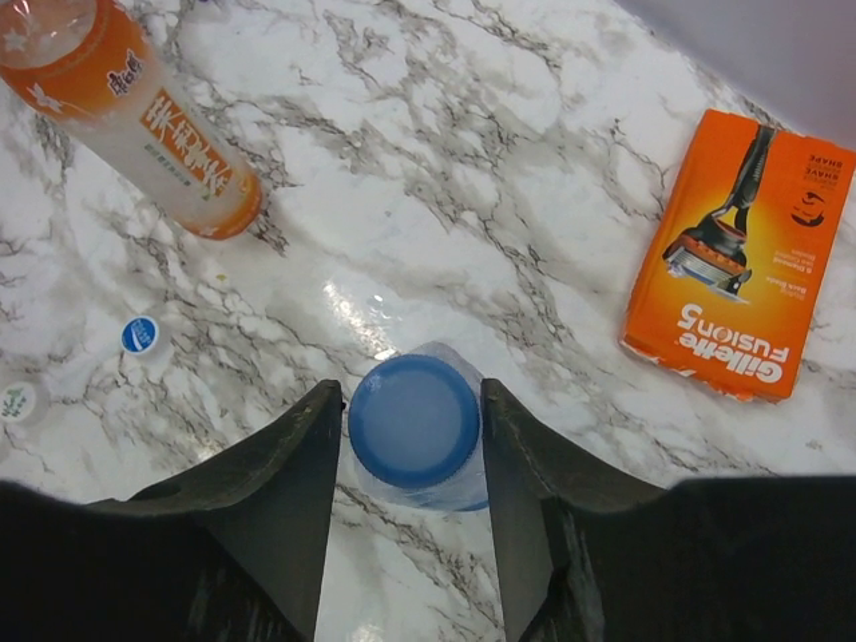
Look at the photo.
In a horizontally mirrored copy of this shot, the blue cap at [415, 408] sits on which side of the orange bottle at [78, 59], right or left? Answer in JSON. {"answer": "left"}
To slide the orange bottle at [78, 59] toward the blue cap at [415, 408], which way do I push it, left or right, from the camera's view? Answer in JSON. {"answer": "right"}
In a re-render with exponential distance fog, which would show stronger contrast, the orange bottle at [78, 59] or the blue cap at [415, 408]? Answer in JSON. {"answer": "the blue cap"}
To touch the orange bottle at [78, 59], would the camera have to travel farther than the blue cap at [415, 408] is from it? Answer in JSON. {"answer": "yes"}
